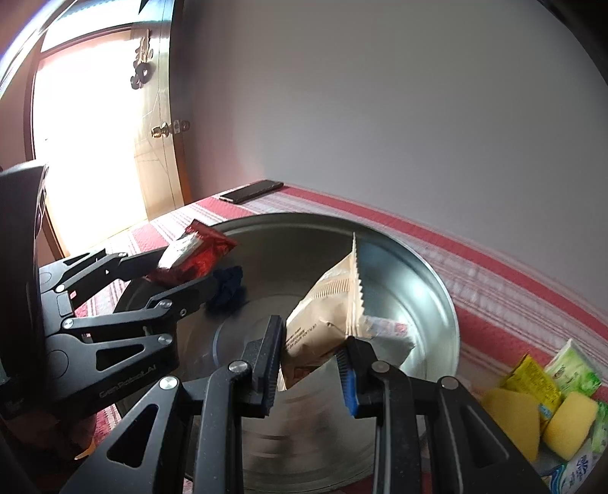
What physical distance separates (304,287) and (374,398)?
0.190 m

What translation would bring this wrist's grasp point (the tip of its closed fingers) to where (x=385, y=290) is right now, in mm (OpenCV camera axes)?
(72, -10, 83)

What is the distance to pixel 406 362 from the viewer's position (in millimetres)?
155

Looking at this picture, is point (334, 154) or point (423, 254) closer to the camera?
point (423, 254)

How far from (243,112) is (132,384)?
2.366 ft

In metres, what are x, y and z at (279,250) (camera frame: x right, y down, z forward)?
(-0.032, -0.013, 0.265)

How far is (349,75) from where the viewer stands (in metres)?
0.358

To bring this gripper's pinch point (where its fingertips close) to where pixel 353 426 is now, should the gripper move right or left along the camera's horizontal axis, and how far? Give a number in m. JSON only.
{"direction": "right", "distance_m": 0.030}

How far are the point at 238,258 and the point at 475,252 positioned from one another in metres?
0.381

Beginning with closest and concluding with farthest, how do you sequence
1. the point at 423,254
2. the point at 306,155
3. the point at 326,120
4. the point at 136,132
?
the point at 423,254
the point at 326,120
the point at 306,155
the point at 136,132

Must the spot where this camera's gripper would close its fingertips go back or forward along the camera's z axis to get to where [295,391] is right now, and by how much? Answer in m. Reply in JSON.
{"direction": "forward", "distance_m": 0.025}

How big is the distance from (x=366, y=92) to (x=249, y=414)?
50.2 cm

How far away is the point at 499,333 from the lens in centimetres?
19.1

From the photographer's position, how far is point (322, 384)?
0.158 metres

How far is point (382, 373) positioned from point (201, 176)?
3.308ft

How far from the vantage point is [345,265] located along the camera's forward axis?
0.125m

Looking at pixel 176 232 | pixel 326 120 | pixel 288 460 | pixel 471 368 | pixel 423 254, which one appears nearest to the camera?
pixel 288 460

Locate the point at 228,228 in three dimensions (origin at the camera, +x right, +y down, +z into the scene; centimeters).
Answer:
(-9.1, -4.0, 26.0)

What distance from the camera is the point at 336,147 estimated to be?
0.470m

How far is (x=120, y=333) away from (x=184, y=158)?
919 mm

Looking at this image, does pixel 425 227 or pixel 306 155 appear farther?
pixel 306 155

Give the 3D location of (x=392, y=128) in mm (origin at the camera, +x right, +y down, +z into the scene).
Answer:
(161, -254, 372)

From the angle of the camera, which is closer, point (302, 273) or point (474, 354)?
point (474, 354)

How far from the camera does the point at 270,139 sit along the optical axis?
0.572m

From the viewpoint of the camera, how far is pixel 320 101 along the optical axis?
0.429 m

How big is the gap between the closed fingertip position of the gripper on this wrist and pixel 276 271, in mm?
138

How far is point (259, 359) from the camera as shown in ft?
0.267
